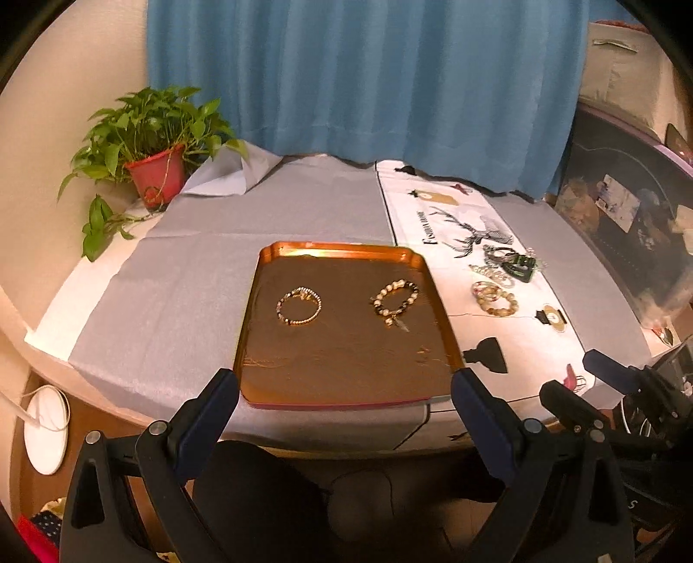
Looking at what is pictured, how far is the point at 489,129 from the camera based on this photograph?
551 mm

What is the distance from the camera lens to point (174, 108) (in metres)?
0.373

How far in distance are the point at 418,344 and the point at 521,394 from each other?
6.14 inches

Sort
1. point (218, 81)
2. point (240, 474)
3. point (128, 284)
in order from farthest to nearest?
point (218, 81) → point (128, 284) → point (240, 474)

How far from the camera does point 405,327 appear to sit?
328mm

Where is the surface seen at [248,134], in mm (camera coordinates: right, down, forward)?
(-258, -427, 589)

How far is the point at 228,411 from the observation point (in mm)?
93

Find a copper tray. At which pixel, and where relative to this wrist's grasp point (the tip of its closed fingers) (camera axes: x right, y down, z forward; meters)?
[254,312], offset (-0.116, -0.011, 0.197)

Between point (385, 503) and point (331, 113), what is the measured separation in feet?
3.545

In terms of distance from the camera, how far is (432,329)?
1.077 ft

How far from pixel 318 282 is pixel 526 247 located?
1.588 ft

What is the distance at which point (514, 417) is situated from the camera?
2.75 inches

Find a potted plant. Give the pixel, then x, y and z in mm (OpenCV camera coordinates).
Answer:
(152,171), at (-415, -263, 419)

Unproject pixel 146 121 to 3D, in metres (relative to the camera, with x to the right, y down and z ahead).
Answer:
(-0.407, -0.354, 0.346)

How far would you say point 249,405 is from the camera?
0.799 ft

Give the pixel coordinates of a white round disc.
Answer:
[46, 429]

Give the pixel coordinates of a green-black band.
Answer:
(520,266)

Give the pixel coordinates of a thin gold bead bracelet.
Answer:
[299,305]

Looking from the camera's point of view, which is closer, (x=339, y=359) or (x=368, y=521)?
(x=339, y=359)

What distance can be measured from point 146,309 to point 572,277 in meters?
0.831

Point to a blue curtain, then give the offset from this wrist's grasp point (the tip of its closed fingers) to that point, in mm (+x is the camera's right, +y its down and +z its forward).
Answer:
(368, 78), offset (60, -568, 370)

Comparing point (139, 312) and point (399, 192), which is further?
point (399, 192)

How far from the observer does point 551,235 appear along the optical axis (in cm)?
57.5
